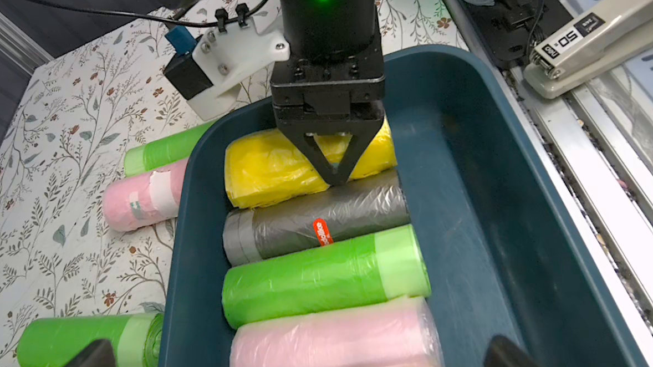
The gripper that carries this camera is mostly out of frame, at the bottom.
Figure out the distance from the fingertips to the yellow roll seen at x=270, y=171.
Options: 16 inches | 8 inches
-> 8 inches
